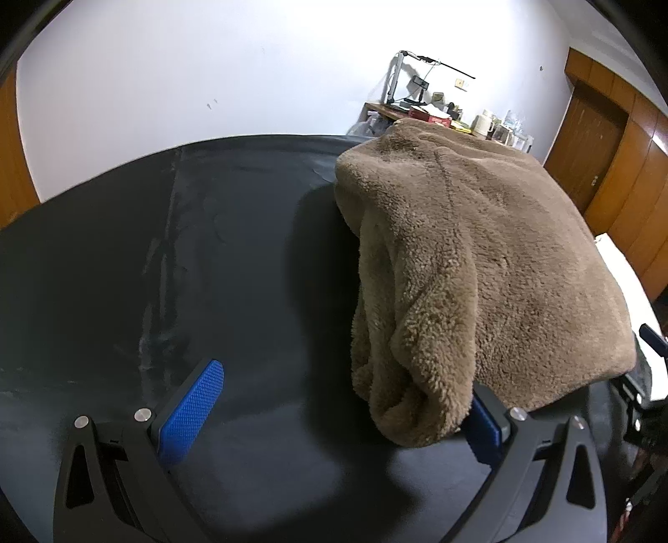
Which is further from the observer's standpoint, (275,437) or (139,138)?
(139,138)

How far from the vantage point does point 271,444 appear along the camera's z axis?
0.097 m

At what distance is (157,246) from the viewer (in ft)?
0.518

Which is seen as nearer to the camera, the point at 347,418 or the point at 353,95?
the point at 347,418

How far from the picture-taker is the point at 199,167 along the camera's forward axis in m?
0.245

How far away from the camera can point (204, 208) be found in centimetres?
19.4

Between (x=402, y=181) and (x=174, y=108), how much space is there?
57.72 inches

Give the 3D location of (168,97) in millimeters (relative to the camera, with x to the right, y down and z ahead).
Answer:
(-848, -975, 853)

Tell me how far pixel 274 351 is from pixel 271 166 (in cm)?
21.9

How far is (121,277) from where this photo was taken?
0.134m

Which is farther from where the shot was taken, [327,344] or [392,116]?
[392,116]

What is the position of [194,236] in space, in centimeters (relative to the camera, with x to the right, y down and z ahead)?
(-10.2, -3.4, 17.0)

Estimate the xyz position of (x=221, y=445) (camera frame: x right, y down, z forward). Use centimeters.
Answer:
(-5.0, 7.6, 9.0)

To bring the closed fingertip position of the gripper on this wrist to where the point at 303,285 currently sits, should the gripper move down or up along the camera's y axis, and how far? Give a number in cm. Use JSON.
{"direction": "up", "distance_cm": 3.2}

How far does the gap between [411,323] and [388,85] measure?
1.793 metres

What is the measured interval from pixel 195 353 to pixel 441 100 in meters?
2.131

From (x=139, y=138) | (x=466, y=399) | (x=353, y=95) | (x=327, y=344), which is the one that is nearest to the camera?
(x=466, y=399)

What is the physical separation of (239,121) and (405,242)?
1486 millimetres

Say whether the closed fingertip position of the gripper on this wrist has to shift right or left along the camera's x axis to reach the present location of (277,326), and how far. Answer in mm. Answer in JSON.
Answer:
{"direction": "left", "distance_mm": 28}

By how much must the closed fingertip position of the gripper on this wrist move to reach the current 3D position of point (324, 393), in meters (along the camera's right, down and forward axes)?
(-0.002, 0.021, -0.014)

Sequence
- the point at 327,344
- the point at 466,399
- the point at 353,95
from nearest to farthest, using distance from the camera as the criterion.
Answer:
the point at 466,399, the point at 327,344, the point at 353,95

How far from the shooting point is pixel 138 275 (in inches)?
5.45

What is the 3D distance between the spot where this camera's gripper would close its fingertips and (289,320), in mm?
25

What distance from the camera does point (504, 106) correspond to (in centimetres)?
164.2

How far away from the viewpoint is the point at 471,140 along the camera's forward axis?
7.37 inches

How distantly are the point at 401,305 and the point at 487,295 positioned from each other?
41mm

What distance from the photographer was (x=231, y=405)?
0.341ft
